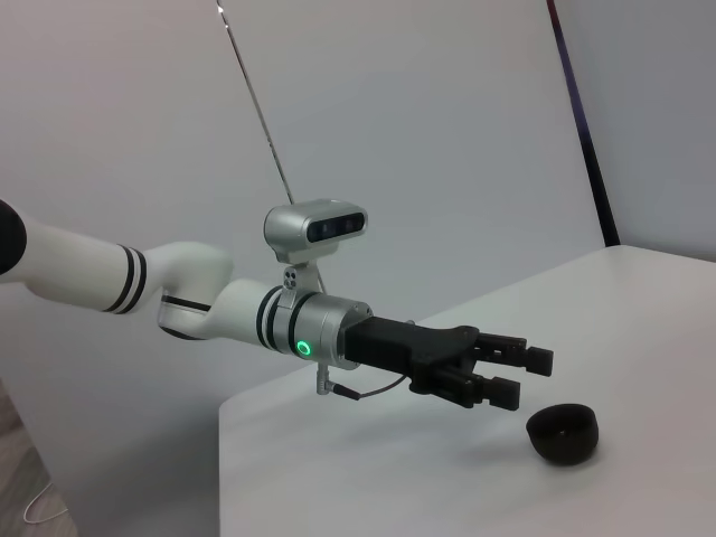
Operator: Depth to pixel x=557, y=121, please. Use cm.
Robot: About 92.5 cm
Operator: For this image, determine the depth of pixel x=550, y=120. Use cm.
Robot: About 92.2 cm
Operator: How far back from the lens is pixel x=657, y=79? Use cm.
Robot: About 78.3 cm
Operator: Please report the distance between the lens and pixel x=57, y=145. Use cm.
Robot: About 77.4 cm
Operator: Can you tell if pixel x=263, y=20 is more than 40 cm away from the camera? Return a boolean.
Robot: True
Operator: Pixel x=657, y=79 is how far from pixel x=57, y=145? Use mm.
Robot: About 686 mm
